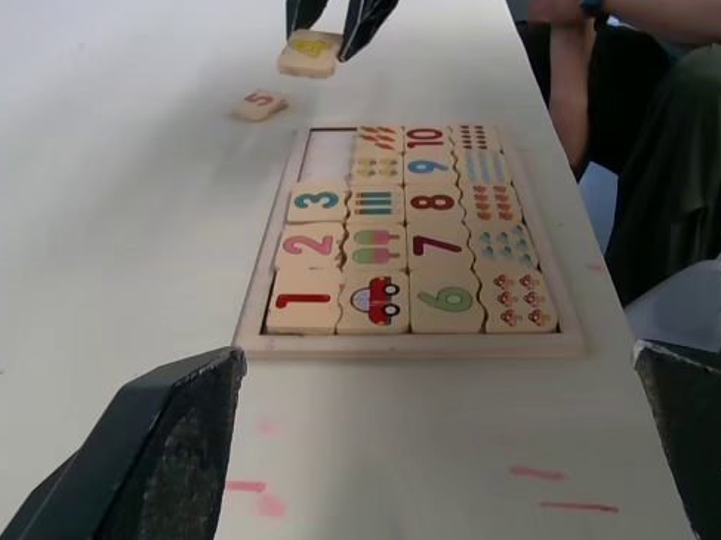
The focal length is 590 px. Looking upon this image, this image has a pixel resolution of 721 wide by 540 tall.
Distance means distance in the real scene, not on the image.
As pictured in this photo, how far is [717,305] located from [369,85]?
0.292 metres

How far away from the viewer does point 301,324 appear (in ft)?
0.756

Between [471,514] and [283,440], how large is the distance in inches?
2.55

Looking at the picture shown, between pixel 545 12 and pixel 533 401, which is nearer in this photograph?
pixel 533 401

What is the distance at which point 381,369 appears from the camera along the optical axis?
0.215m

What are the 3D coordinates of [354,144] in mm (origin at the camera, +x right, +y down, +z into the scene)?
(-3, -76, 358)

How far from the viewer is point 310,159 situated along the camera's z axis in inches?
13.60

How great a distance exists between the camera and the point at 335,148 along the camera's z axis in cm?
35.5

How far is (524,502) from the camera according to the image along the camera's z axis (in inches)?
6.66

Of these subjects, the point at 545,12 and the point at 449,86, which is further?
the point at 545,12

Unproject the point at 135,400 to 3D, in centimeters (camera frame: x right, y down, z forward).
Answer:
(-2.8, 1.6, 7.3)

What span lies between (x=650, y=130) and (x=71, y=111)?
2.460ft

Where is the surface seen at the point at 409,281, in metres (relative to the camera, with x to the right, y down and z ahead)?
(0.021, 0.005, 0.250)

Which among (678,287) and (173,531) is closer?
(173,531)

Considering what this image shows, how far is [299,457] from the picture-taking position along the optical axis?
0.185 metres

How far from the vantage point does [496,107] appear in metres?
0.399

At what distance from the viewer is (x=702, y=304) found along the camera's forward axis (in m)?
0.404

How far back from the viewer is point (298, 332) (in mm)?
231

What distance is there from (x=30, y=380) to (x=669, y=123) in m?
0.844

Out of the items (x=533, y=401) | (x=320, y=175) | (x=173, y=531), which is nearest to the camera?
(x=173, y=531)

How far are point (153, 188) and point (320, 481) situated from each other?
21.1cm

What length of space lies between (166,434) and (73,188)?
0.986 feet

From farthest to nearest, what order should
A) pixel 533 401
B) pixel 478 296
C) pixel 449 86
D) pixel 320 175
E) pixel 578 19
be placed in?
pixel 578 19 → pixel 449 86 → pixel 320 175 → pixel 478 296 → pixel 533 401
